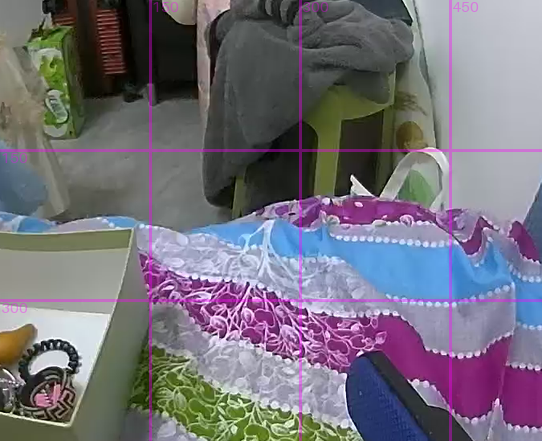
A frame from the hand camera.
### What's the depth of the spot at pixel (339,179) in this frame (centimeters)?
90.7

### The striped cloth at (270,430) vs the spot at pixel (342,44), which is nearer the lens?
striped cloth at (270,430)

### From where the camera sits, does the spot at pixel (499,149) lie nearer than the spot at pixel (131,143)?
yes

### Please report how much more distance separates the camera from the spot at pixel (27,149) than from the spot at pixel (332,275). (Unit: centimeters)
40.3

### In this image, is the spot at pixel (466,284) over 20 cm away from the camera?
yes

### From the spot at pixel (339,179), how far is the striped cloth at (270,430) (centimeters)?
60.7

